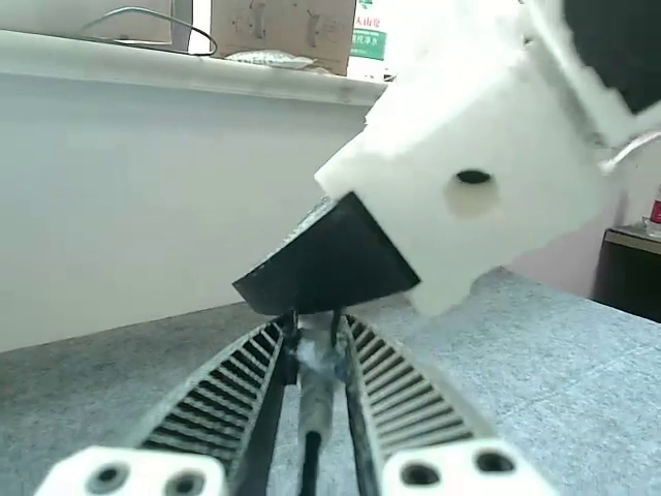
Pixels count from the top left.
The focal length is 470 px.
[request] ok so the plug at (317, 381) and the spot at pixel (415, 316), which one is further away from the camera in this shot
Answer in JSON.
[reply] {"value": "spot at pixel (415, 316)"}
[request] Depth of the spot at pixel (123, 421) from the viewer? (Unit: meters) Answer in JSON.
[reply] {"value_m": 0.336}
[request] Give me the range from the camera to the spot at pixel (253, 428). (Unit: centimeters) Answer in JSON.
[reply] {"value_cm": 8.8}
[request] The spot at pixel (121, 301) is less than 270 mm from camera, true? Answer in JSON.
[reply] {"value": false}
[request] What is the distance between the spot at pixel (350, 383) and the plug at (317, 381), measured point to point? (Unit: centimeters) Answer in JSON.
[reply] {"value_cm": 1.7}
